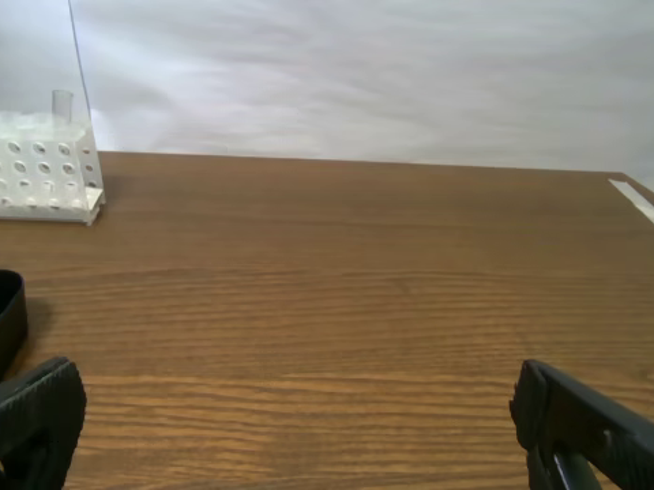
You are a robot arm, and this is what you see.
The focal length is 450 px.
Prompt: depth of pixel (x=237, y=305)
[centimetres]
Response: 35.8 centimetres

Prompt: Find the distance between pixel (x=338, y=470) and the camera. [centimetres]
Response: 25.3 centimetres

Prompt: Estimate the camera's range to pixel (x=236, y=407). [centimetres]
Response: 27.8 centimetres

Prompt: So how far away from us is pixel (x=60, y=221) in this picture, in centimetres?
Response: 42.8 centimetres

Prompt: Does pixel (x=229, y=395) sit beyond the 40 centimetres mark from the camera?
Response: no

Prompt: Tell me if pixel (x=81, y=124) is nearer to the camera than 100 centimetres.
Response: yes

